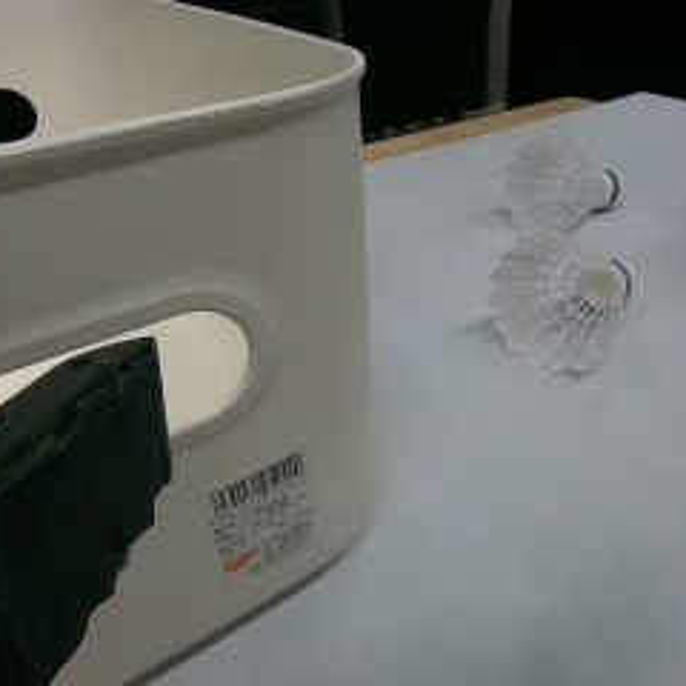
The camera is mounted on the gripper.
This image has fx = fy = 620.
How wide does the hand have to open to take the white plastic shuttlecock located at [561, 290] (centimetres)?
6.0 centimeters
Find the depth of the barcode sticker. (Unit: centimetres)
15.7 centimeters
